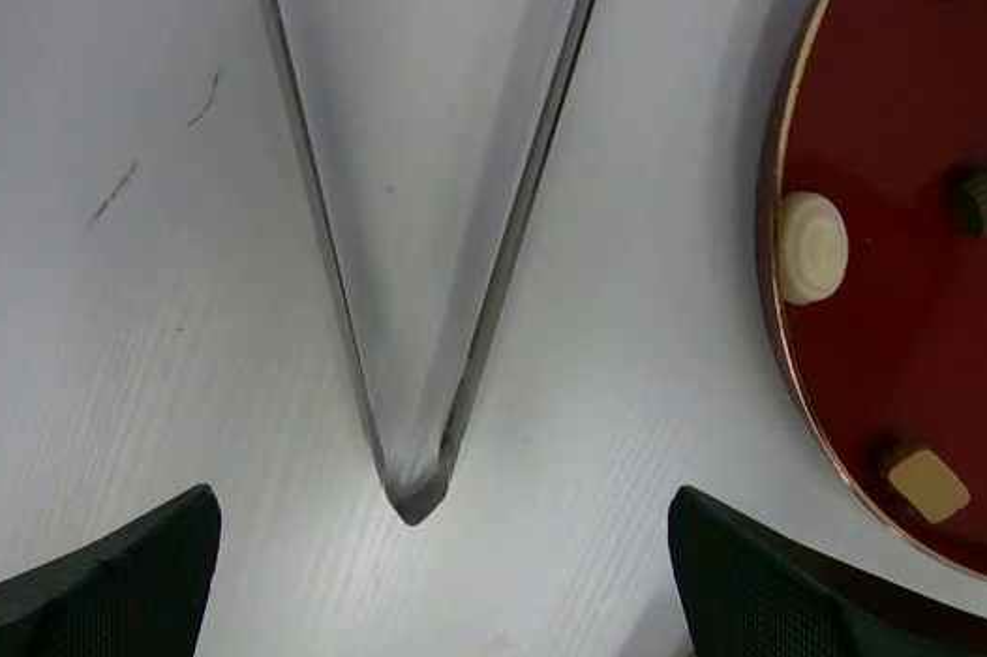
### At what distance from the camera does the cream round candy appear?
25.0 cm

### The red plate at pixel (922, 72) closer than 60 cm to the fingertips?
yes

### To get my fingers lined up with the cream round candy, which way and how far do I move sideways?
right by 12.6 cm

